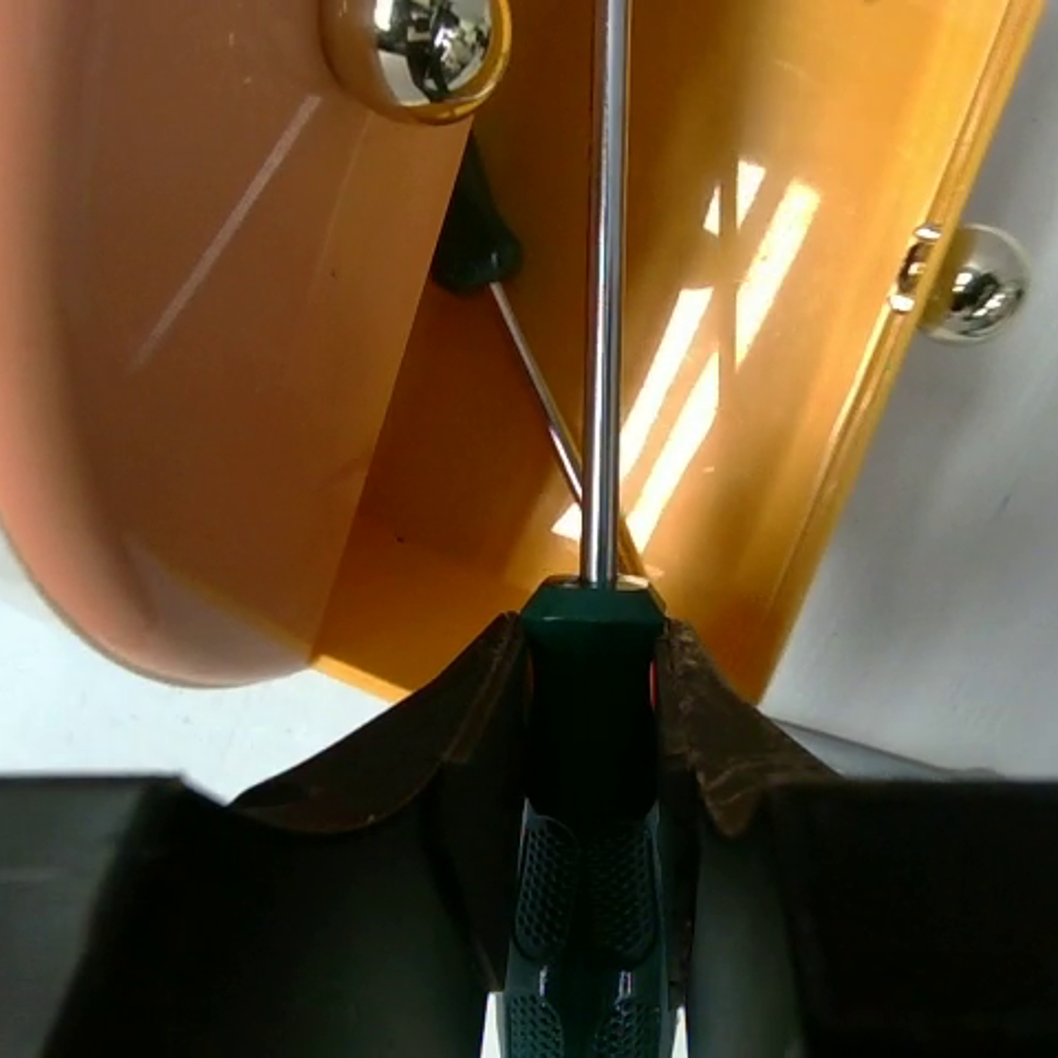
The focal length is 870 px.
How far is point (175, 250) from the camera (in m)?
0.091
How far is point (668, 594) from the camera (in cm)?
22.6
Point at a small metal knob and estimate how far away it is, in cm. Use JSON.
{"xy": [419, 60], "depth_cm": 10.1}
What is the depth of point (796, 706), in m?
0.327
